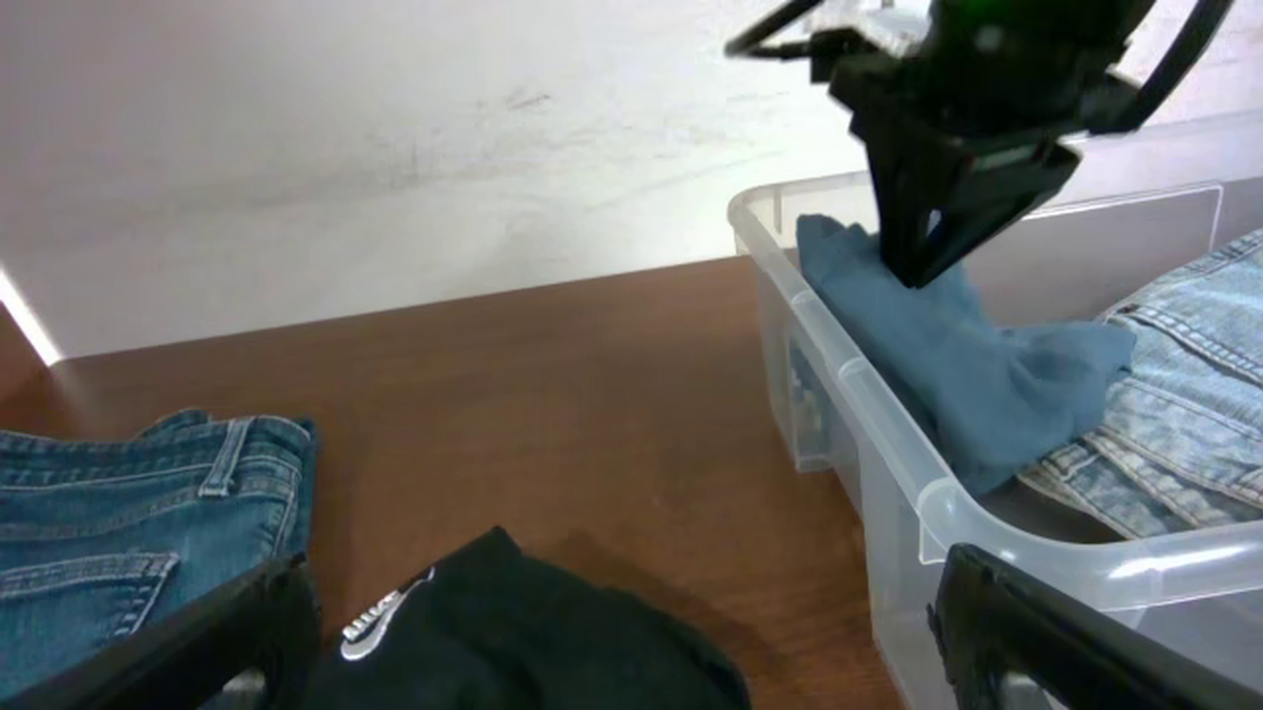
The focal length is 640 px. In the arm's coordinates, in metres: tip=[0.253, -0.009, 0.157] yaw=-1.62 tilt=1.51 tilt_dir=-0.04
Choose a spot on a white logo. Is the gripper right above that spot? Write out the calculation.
White logo: at (366, 632)
Going straight down, the gripper lands: below the picture
Gap right in the picture ≈ -0.113 m
Gap up in the picture ≈ 0.086 m
Picture right, in the arm's axes = (cos(yaw), sin(yaw)) = (cos(-1.62), sin(-1.62)) = (-0.049, -0.999)
Picture up, in the arm's axes = (-sin(yaw), cos(yaw)) = (0.999, -0.049)
Move = gap right × picture right + gap up × picture up = -0.113 × (-0.049, -0.999) + 0.086 × (0.999, -0.049) = (0.091, 0.109) m
Target = tip + move = (0.253, -0.009) + (0.091, 0.109) = (0.344, 0.100) m
Length of the move = √(0.091² + 0.109²) = 0.142 m
Lined up (within 0.02 m)? 0.142 ≥ 0.02, so no
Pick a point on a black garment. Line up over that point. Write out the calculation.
Black garment: at (506, 638)
Going straight down, the gripper lands: below the picture
Gap right in the picture ≈ -0.064 m
Gap up in the picture ≈ 0.088 m
Picture right, in the arm's axes = (cos(yaw), sin(yaw)) = (cos(-1.62), sin(-1.62)) = (-0.049, -0.999)
Picture up, in the arm's axes = (-sin(yaw), cos(yaw)) = (0.999, -0.049)
Move = gap right × picture right + gap up × picture up = -0.064 × (-0.049, -0.999) + 0.088 × (0.999, -0.049) = (0.091, 0.060) m
Target = tip + move = (0.253, -0.009) + (0.091, 0.060) = (0.344, 0.051) m
Length of the move = √(0.091² + 0.060²) = 0.109 m
Lined up before moving (within 0.02 m)? 0.109 ≥ 0.02, so no
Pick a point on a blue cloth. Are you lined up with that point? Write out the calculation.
Blue cloth: at (143, 519)
Going straight down, the gripper lands: below the picture
Gap right in the picture ≈ -0.275 m
Gap up in the picture ≈ 0.176 m
Picture right, in the arm's axes = (cos(yaw), sin(yaw)) = (cos(-1.62), sin(-1.62)) = (-0.049, -0.999)
Picture up, in the arm's axes = (-sin(yaw), cos(yaw)) = (0.999, -0.049)
Move = gap right × picture right + gap up × picture up = -0.275 × (-0.049, -0.999) + 0.176 × (0.999, -0.049) = (0.189, 0.266) m
Target = tip + move = (0.253, -0.009) + (0.189, 0.266) = (0.442, 0.257) m
Length of the move = √(0.189² + 0.266²) = 0.326 m
Lined up (within 0.02 m)? 0.326 ≥ 0.02, so no
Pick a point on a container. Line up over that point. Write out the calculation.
Container: at (1147, 210)
Going straight down, the gripper lands: below the picture
Gap right in the picture ≈ 0.287 m
Gap up in the picture ≈ 0.294 m
Picture right, in the arm's axes = (cos(yaw), sin(yaw)) = (cos(-1.62), sin(-1.62)) = (-0.049, -0.999)
Picture up, in the arm's axes = (-sin(yaw), cos(yaw)) = (0.999, -0.049)
Move = gap right × picture right + gap up × picture up = 0.287 × (-0.049, -0.999) + 0.294 × (0.999, -0.049) = (0.280, -0.301) m
Target = tip + move = (0.253, -0.009) + (0.280, -0.301) = (0.533, -0.310) m
Length of the move = √(0.280² + (-0.301)²) = 0.411 m
Lined up before moving (within 0.02 m)? 0.411 ≥ 0.02, so no
